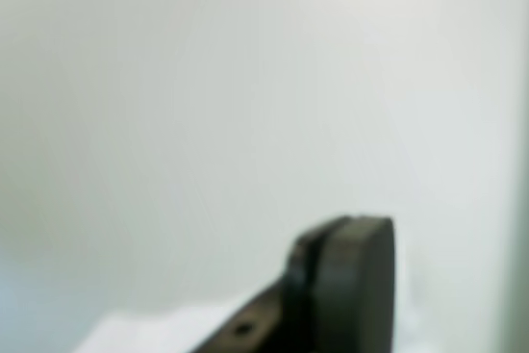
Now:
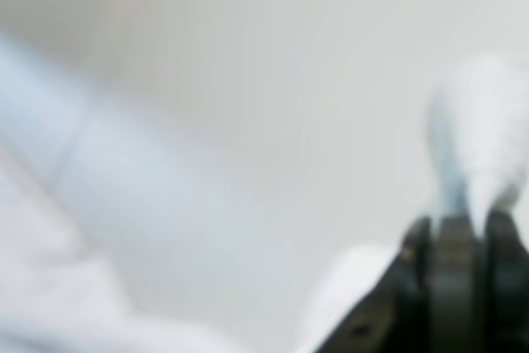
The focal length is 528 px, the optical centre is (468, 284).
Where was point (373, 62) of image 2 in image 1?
[123, 130]
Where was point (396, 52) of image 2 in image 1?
[142, 119]
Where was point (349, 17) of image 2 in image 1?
[100, 96]
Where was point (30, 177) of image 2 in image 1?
out of view
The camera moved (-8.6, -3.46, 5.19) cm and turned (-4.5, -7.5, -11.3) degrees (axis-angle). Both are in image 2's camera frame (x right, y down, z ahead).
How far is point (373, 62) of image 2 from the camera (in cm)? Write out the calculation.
Same point in image 1: (123, 130)
Lens distortion: small
With the camera's turn undone = (123, 130) rotated by (4.5, 7.5, 11.3) degrees = (244, 40)
Disparity in x = 244 - 373 = -129 px
Pixels from centre = 244 - 468 = -224 px
Depth = (focal length · move right - pixels from centre · move ahead) / disparity = (528 · (-8.6) - (-224) · 5.19) / (-129) = (-4540.8 - (-1162.56)) / (-129) = -3378.24 / (-129) = 26.2 cm
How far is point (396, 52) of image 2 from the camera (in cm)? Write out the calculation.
Same point in image 1: (142, 119)
Lens distortion: small
With the camera's turn undone = (142, 119) rotated by (4.5, 7.5, 11.3) degrees = (262, 32)
Disparity in x = 262 - 396 = -134 px
Pixels from centre = 262 - 468 = -206 px
Depth = (focal length · move right - pixels from centre · move ahead) / disparity = (528 · (-8.6) - (-206) · 5.19) / (-134) = (-4540.8 - (-1069.14)) / (-134) = -3471.66 / (-134) = 25.9 cm
